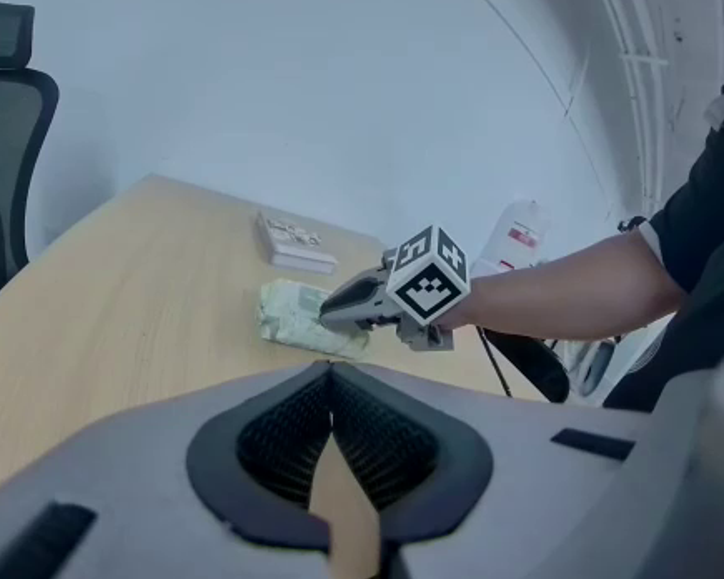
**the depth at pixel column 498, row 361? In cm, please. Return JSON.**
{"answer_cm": 64.1}

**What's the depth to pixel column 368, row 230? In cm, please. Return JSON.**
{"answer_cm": 117.2}

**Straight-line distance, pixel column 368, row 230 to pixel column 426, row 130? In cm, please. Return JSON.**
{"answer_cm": 54.8}

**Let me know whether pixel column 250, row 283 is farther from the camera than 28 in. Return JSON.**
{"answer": false}

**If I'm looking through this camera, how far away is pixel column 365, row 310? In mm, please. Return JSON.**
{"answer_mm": 316}

